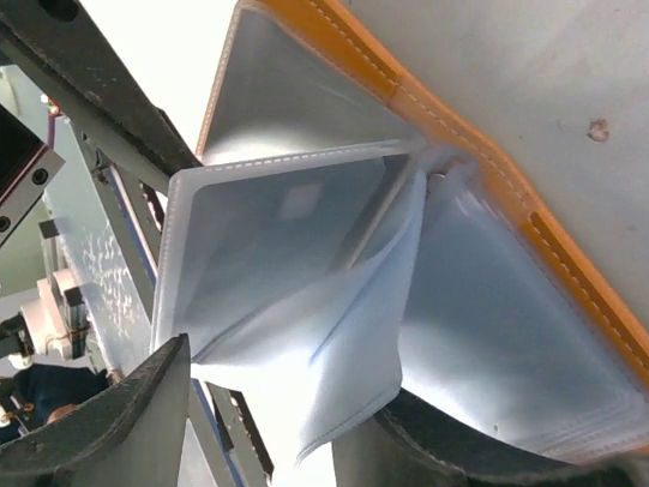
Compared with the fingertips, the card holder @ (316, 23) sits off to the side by 0.6 in right.
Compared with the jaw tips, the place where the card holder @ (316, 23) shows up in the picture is higher.
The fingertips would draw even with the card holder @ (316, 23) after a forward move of 1.9 in.
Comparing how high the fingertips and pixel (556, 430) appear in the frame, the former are higher.
